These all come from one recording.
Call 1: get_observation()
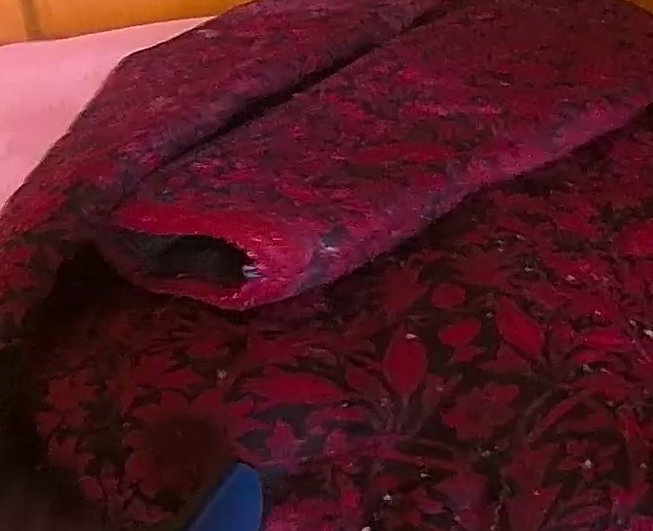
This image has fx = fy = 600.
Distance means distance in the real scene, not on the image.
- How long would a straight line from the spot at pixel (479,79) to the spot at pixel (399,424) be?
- 203 mm.
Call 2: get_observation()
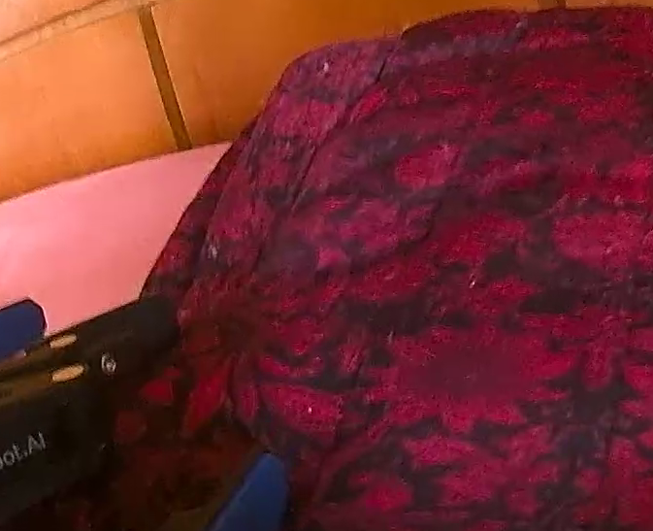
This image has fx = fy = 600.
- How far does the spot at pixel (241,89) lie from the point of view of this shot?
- 620 mm.
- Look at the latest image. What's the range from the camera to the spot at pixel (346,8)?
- 542 mm.
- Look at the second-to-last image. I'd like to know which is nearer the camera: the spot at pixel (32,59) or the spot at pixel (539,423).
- The spot at pixel (539,423).
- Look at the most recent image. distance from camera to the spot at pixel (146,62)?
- 606 mm.
